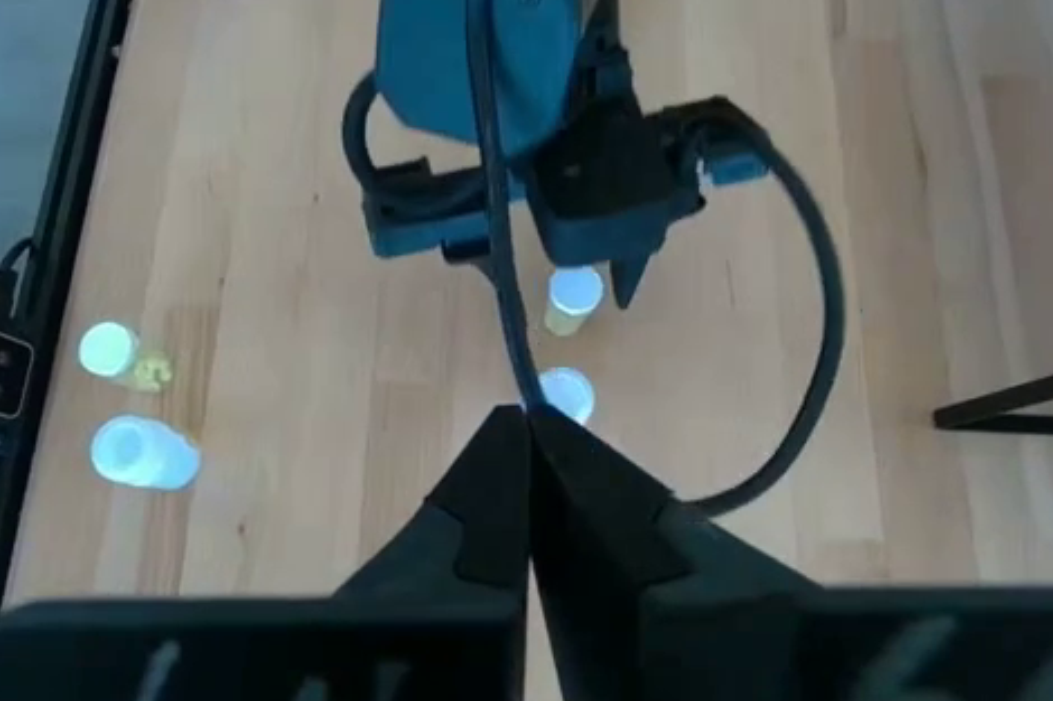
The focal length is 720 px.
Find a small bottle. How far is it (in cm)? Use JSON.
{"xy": [144, 453], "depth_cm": 34.9}
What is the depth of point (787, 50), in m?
0.47
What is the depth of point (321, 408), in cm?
41.3
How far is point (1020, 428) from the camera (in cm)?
39.9
